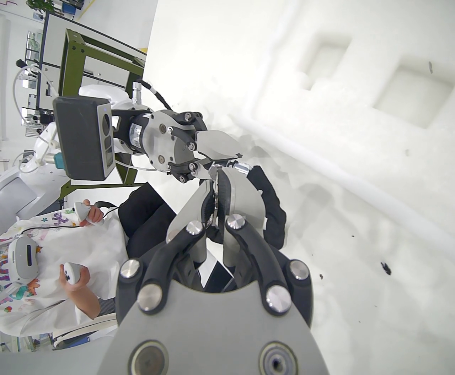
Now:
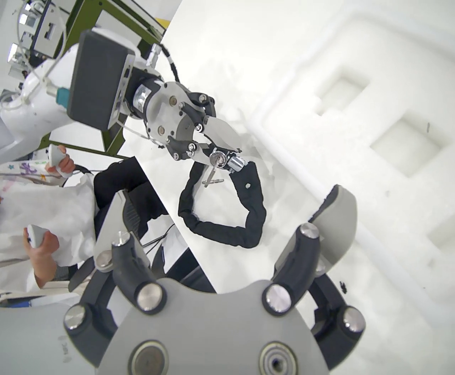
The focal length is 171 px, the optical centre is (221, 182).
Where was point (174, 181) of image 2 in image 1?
[188, 197]
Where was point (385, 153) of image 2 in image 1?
[391, 109]
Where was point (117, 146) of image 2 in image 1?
[132, 176]
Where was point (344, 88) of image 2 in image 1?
[328, 54]
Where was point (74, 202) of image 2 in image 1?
[105, 237]
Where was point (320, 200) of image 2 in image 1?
[333, 179]
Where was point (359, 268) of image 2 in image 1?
[398, 243]
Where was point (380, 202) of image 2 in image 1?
[401, 165]
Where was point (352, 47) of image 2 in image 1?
[323, 10]
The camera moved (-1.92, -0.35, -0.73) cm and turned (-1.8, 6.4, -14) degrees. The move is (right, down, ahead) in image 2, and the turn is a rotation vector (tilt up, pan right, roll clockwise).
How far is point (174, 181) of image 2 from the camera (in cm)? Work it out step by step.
Match in image 1: (188, 197)
Lens distortion: small
Without the rotation = (188, 197) rotated by (1.8, -6.4, 14) degrees = (166, 181)
Parallax in x = 166 - 174 = -8 px, too small to triangulate
Depth: about 40.5 cm
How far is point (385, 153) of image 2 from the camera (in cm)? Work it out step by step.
Match in image 1: (391, 109)
Lens distortion: too large to triangulate
Depth: about 16.9 cm
